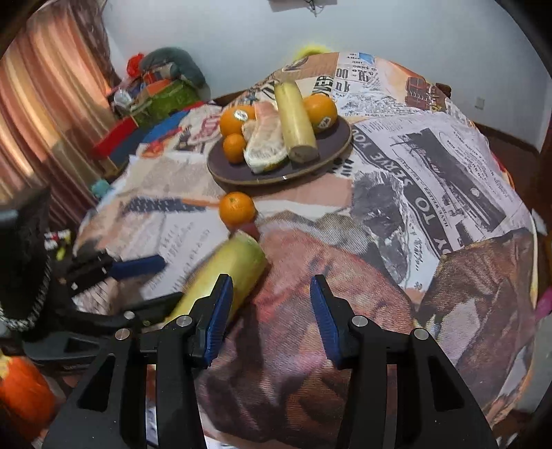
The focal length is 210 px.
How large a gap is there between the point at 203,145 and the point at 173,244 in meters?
0.19

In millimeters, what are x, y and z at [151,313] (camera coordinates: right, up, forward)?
(-81, -58, 122)

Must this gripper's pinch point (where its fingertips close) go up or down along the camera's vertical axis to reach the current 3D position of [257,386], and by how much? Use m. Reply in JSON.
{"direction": "down", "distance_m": 0.060}

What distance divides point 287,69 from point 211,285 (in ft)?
1.97

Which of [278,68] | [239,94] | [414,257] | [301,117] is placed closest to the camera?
[414,257]

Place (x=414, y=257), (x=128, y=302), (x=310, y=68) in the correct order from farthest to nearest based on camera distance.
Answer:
(x=310, y=68)
(x=128, y=302)
(x=414, y=257)

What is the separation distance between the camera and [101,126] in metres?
1.19

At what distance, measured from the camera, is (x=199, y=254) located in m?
0.19

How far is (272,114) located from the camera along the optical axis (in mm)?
246

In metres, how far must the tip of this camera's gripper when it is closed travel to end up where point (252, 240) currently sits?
0.04

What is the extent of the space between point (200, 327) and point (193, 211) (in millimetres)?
184

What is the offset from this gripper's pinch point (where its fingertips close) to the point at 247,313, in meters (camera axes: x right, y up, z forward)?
(-0.017, -0.023, 0.014)

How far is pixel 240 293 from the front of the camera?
14.0 cm

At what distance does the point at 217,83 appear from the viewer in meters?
1.41

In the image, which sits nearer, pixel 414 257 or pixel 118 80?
pixel 414 257

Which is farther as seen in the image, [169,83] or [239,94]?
[169,83]

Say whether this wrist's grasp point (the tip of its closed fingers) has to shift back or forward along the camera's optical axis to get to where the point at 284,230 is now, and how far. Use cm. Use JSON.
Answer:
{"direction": "forward", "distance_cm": 5.4}

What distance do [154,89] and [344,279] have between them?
1.70 meters

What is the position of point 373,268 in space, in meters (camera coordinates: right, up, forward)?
(0.074, -0.028, 0.138)

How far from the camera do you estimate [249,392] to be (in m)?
0.10

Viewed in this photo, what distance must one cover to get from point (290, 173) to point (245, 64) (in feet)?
5.01

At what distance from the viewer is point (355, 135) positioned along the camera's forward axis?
240mm

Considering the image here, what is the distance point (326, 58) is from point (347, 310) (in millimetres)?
661

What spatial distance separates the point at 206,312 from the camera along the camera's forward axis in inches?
3.30

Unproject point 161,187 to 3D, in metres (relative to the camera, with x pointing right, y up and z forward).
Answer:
(-0.161, 0.062, 0.285)

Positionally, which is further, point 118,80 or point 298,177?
point 118,80

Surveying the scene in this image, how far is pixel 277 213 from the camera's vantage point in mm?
197
